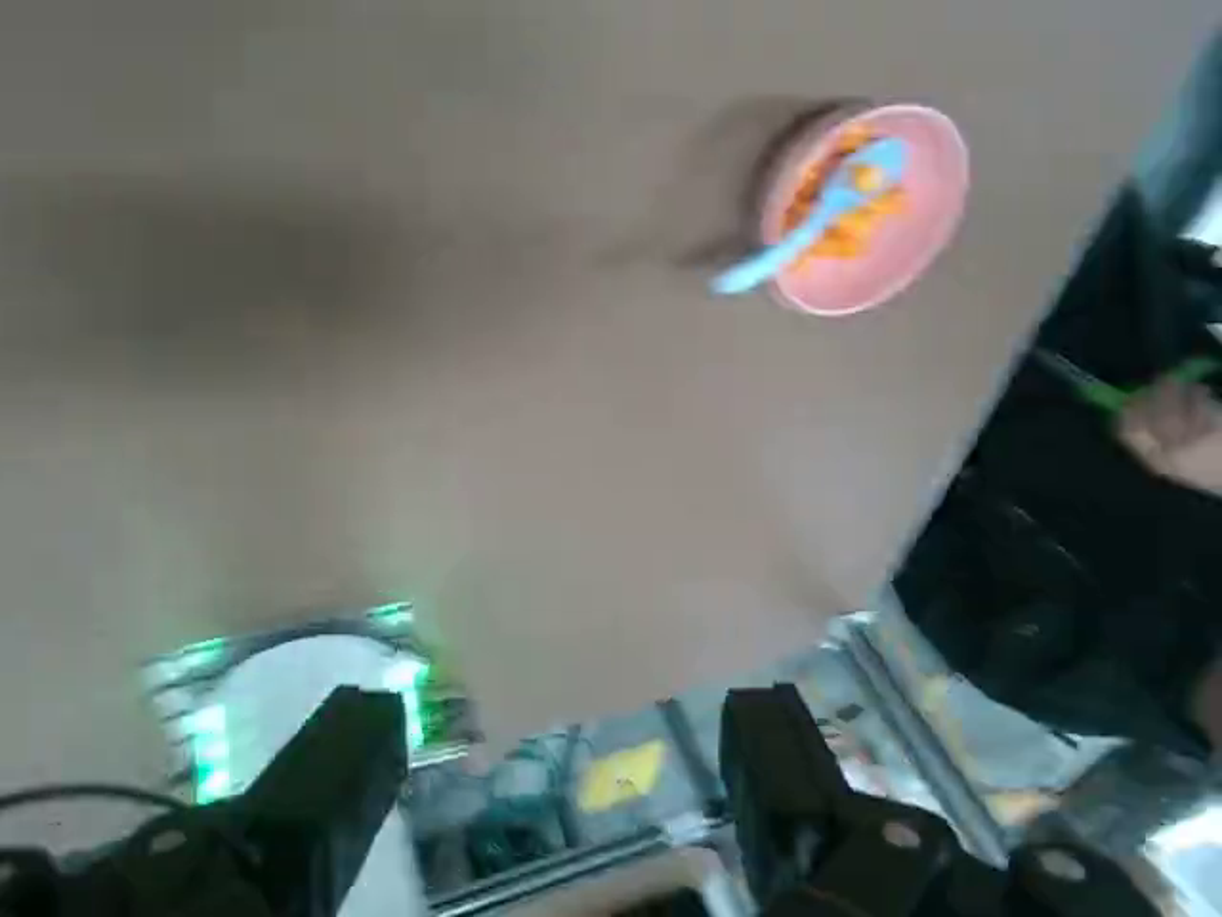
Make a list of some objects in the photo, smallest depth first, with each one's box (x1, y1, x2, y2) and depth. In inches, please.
- orange food piece: [834, 124, 873, 155]; 17.7 in
- light blue spoon: [710, 138, 907, 294]; 18.1 in
- orange food piece: [850, 164, 886, 193]; 18.2 in
- pink bowl: [760, 105, 970, 315]; 18.5 in
- orange food piece: [869, 185, 907, 216]; 19.2 in
- orange food piece: [834, 208, 876, 243]; 19.3 in
- orange food piece: [827, 237, 865, 260]; 19.5 in
- white round device: [197, 634, 428, 917]; 22.1 in

